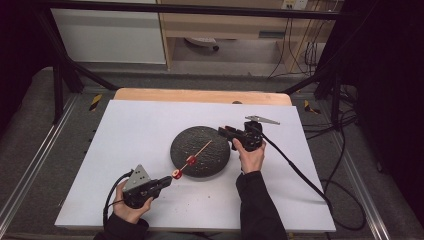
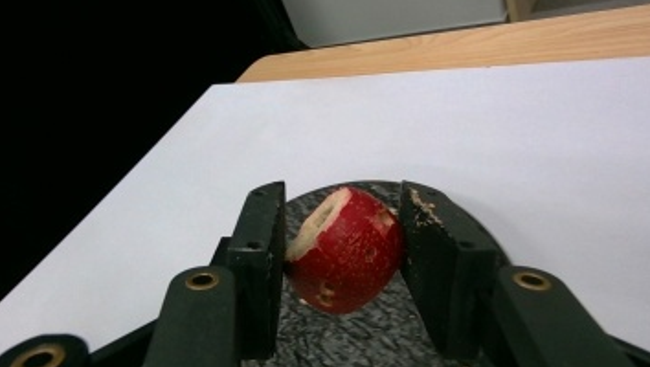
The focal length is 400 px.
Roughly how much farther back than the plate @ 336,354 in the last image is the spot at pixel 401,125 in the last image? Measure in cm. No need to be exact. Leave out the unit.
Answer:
12
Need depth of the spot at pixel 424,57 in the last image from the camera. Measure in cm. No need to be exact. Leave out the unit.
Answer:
41
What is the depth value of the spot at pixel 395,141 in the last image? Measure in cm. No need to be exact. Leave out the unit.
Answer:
32
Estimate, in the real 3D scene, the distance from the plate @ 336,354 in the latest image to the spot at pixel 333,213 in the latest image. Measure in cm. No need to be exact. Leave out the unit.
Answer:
14
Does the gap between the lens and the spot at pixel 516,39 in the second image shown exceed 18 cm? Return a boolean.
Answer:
true
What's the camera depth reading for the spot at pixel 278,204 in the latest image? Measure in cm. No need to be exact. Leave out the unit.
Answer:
9
